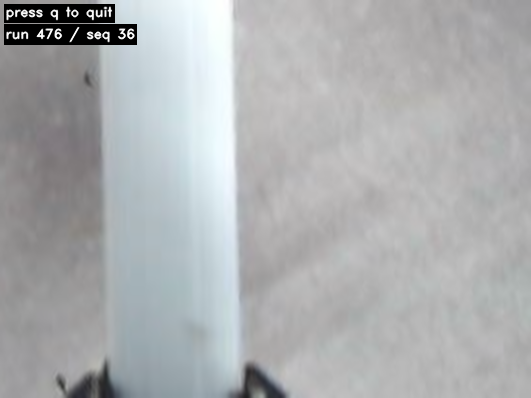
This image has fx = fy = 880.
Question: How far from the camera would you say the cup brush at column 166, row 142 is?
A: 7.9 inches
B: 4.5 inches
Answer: B

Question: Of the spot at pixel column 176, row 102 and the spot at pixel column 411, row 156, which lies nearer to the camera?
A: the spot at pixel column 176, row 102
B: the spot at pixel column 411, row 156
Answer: A

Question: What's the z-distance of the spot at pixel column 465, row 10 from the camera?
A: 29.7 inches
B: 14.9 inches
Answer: B

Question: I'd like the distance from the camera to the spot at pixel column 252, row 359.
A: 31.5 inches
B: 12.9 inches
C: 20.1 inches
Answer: B

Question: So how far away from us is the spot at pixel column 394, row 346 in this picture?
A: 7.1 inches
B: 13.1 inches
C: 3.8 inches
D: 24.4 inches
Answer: B

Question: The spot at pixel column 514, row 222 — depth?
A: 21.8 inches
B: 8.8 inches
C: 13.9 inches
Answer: C

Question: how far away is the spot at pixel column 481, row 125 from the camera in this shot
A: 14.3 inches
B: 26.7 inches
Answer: A

